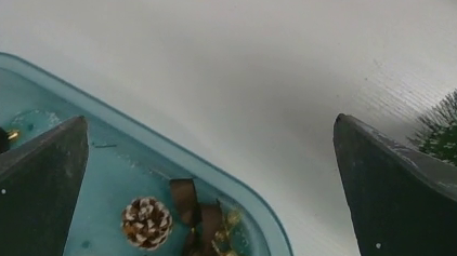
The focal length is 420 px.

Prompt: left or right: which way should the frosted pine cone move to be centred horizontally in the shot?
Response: right

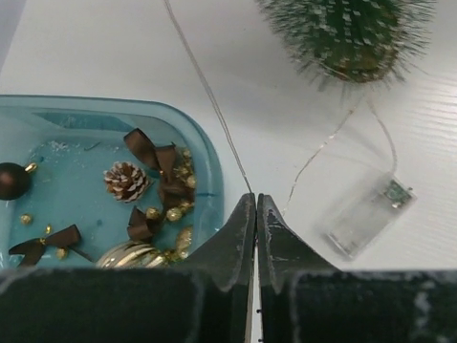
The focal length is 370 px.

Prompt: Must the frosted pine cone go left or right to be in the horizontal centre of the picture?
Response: right

